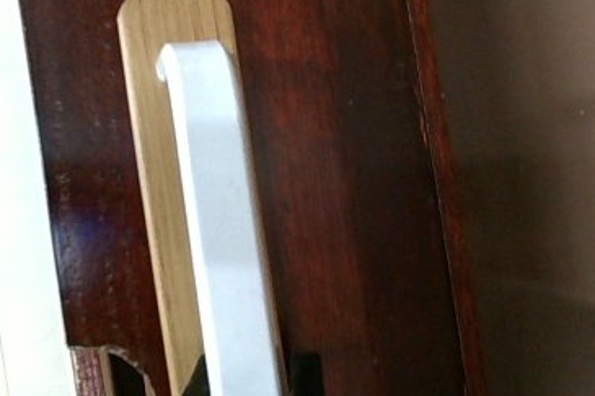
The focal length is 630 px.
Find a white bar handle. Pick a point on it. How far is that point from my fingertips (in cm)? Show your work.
Where the fingertips would meet: at (252, 356), depth ≈ 16.3 cm
White bar handle: at (222, 245), depth ≈ 13.0 cm
Ahead = object depth − fingertip depth = 13.0 − 16.3 = -3.3 cm
Right of the fingertips ≈ -0.4 cm
Down from the fingertips ≈ -3.4 cm
Distance = √(ahead² + right² + down²) = √((-3.3)² + (-0.4)² + (-3.4)²) = 4.8 cm
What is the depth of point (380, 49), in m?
0.333
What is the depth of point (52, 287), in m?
0.292
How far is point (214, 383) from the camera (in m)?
0.129
